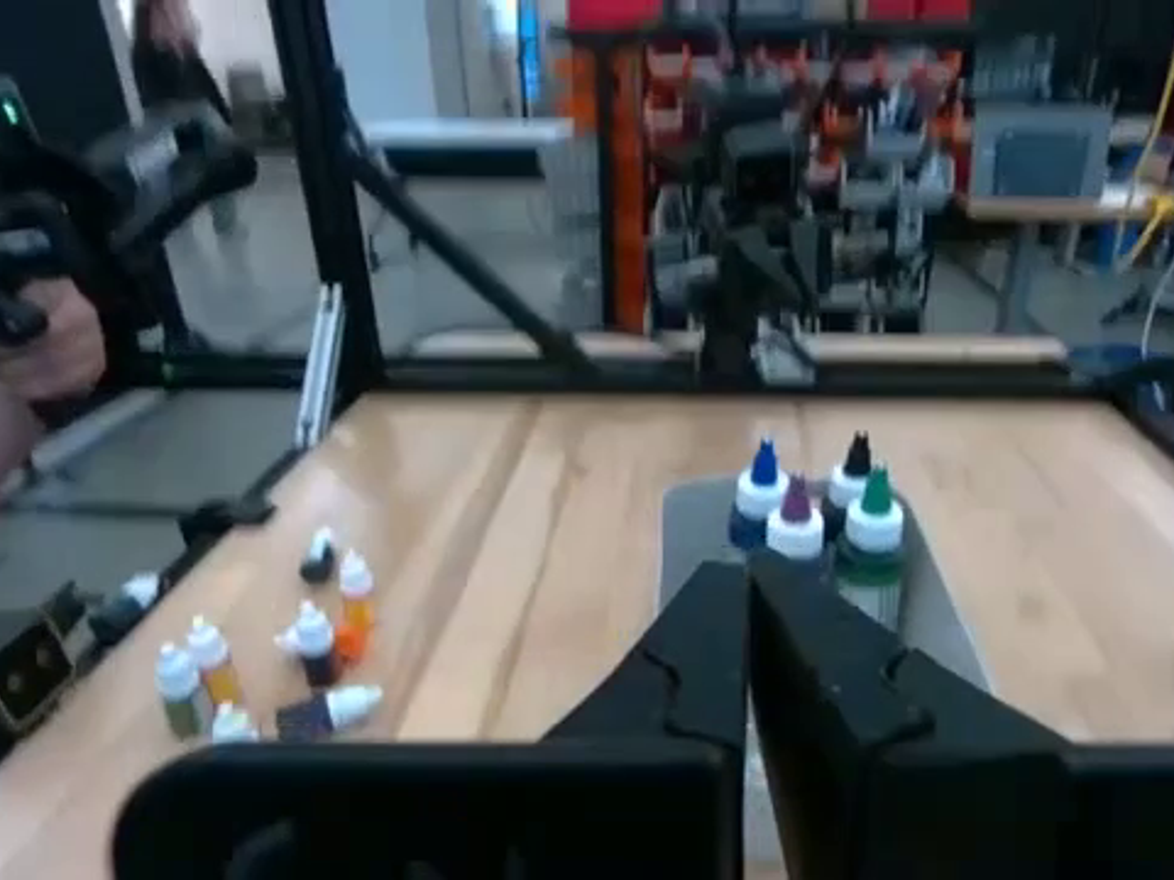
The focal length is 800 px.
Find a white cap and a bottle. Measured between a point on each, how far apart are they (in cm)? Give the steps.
White cap: pixel (177, 668), depth ≈ 37.6 cm
Bottle: pixel (867, 565), depth ≈ 38.7 cm
Offset across the image ≈ 33.5 cm
Depth offset = 38.7 − 37.6 = 1.1 cm
Straight-line distance = √(offset across the image² + depth offset²) = √(33.5² + 1.1²) = 33.5 cm
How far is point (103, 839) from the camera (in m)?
0.338
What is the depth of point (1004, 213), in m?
2.085
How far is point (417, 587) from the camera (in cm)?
49.9
